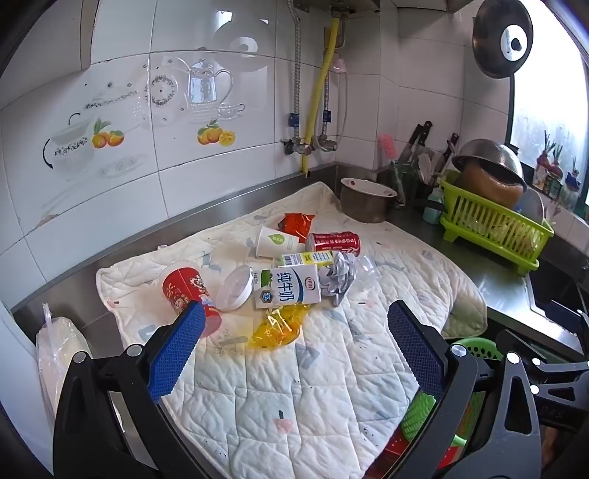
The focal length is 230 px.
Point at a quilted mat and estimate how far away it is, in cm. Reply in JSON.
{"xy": [295, 387], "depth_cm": 26.5}
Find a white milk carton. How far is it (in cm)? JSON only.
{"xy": [287, 287], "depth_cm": 36.0}
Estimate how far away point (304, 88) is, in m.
0.574
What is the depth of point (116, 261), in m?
0.335
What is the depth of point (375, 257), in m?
0.518
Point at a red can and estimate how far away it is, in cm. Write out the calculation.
Location: (333, 242)
Endpoints: (306, 240), (360, 243)
Size in the image = √((360 − 306)² + (243 − 240)²) = 54 px
True size ≈ 11.8 cm
Distance = focal length × true size ÷ size in the image = 230 × 11.8 ÷ 54 = 50.3 cm
